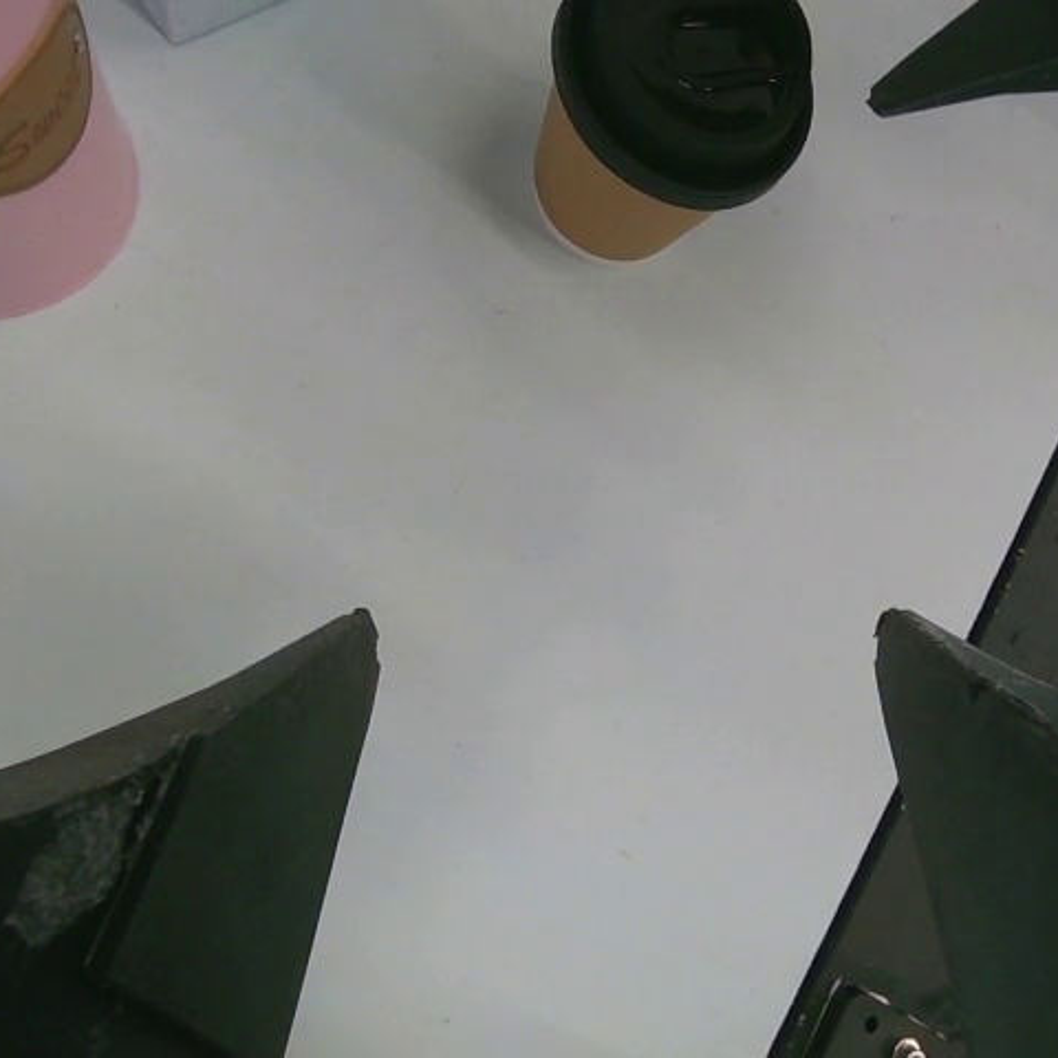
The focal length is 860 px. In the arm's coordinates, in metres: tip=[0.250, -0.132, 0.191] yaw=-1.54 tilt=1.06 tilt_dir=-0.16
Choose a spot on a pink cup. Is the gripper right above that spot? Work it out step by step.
Pink cup: at (25, 144)
Spot straight below the gripper: (473, 654)
Offset right in the picture ≈ -0.130 m
Offset up in the picture ≈ 0.129 m
Picture right, in the arm's axes = (cos(yaw), sin(yaw)) = (cos(-1.54), sin(-1.54)) = (0.031, -1.000)
Picture up, in the arm's axes = (-sin(yaw), cos(yaw)) = (1.000, 0.031)
Move = offset right × picture right + offset up × picture up = -0.130 × (0.031, -1.000) + 0.129 × (1.000, 0.031) = (0.125, 0.134) m
Target = tip + move = (0.250, -0.132) + (0.125, 0.134) = (0.375, 0.002) m
Length of the move = √(0.125² + 0.134²) = 0.183 m
Lined up (within 0.02 m)? 0.183 ≥ 0.02, so no
